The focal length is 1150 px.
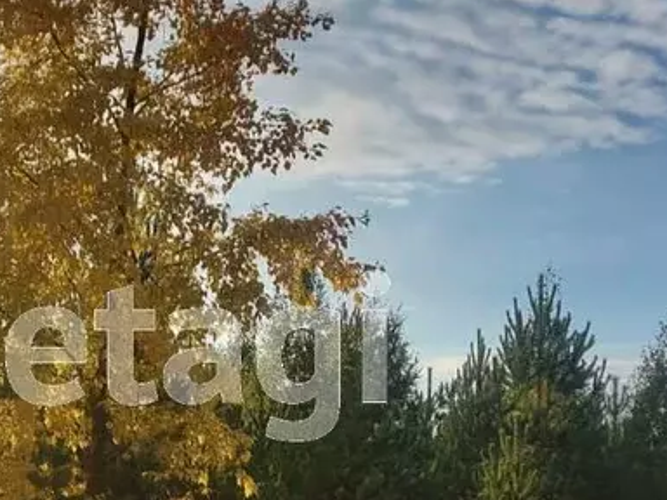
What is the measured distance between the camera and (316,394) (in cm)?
2081

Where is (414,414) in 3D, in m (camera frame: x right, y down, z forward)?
(2.00, 4.14, 29.10)

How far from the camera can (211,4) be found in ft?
33.5

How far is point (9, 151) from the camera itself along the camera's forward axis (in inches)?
376

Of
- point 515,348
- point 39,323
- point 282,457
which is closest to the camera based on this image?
point 39,323

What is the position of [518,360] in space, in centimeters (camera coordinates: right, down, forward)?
(403, 245, 2583)

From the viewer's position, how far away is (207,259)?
977cm

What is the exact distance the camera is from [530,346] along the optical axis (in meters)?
26.0

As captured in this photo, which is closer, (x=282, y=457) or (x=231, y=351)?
(x=231, y=351)

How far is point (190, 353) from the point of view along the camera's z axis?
986cm

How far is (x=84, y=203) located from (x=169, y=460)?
2.37 meters

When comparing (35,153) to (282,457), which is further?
(282,457)

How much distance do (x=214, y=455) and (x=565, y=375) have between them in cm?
1675

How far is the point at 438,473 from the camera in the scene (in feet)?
78.8

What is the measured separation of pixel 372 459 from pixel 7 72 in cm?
1186

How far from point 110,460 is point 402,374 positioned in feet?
64.1

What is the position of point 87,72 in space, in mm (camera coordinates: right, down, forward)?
(-2093, -1513, 9715)

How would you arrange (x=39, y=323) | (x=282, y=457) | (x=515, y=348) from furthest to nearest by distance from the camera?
(x=515, y=348)
(x=282, y=457)
(x=39, y=323)

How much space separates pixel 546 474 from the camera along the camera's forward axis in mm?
23100

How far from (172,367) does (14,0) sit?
338 centimetres

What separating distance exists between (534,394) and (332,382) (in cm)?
552

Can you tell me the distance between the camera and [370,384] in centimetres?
2297

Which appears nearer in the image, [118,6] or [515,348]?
[118,6]
